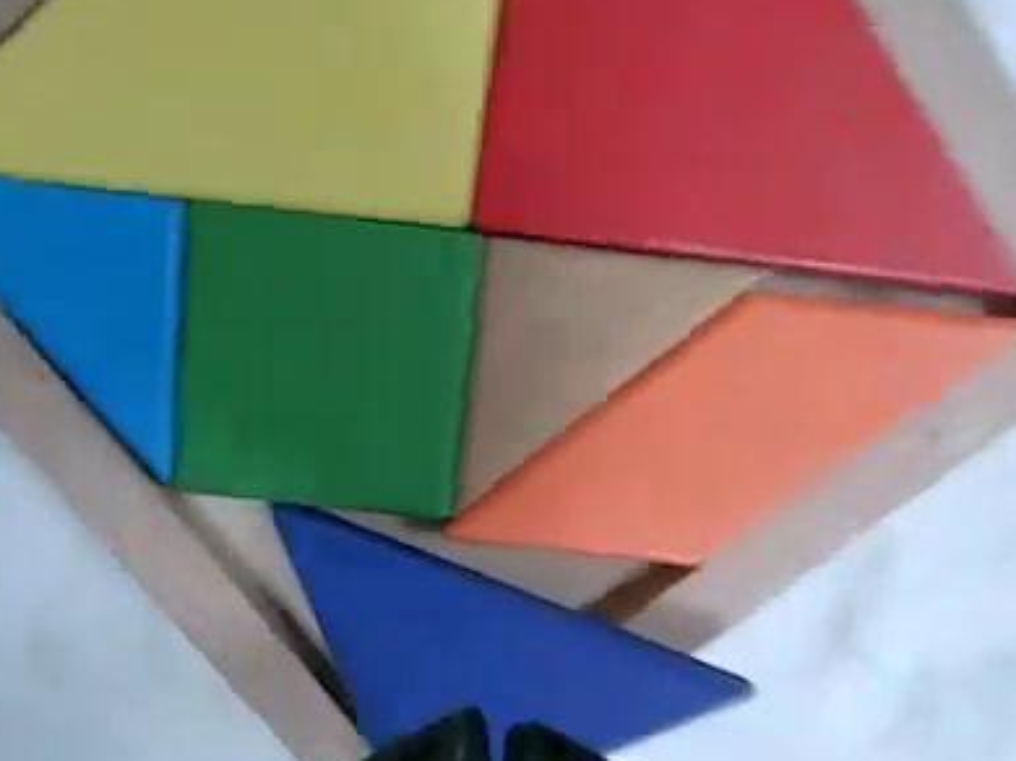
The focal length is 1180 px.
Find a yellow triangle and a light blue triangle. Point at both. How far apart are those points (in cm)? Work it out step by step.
Yellow triangle: at (240, 71), depth ~ 14.5 cm
Light blue triangle: at (69, 272), depth ~ 15.2 cm
Difference in the image plane ~ 3.3 cm
Depth difference = 15.2 - 14.5 = 0.7 cm
Straight-line distance = sqrt(difference in the image plane**2 + depth difference**2) = sqrt(3.3**2 + 0.7**2) = 3.4 cm
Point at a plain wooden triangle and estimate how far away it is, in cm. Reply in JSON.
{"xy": [579, 332], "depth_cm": 15.6}
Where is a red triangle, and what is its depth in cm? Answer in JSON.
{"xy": [707, 100], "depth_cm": 15.1}
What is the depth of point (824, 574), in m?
0.172
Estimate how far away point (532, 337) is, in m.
0.156
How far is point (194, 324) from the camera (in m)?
0.153
